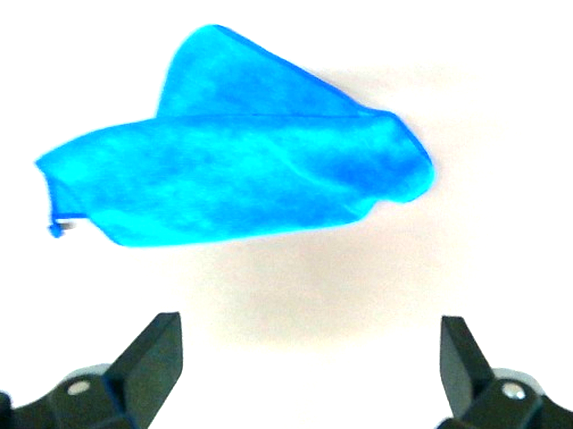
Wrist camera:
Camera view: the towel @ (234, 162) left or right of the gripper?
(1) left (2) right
1

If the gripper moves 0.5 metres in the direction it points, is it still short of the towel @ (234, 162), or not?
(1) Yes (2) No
2

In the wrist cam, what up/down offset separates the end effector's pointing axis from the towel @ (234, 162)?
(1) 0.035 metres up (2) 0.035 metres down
1

